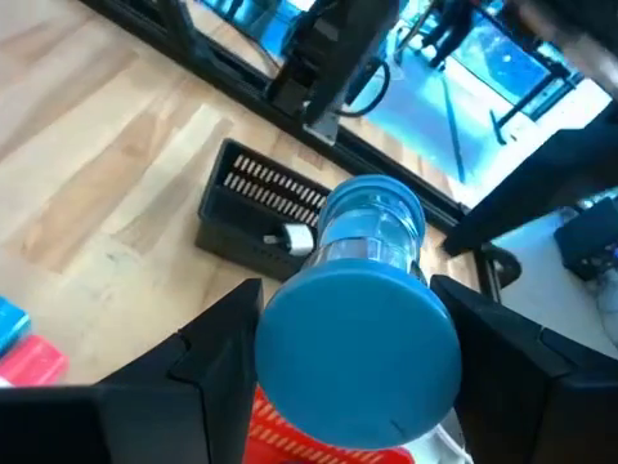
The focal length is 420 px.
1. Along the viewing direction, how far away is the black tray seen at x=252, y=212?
43.2 cm
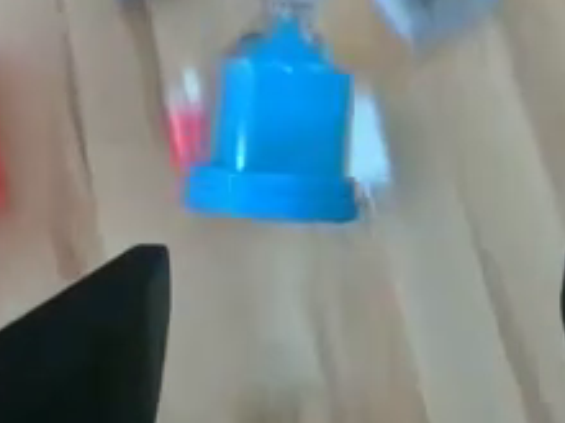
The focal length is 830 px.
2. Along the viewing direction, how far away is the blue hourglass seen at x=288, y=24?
18.9 cm
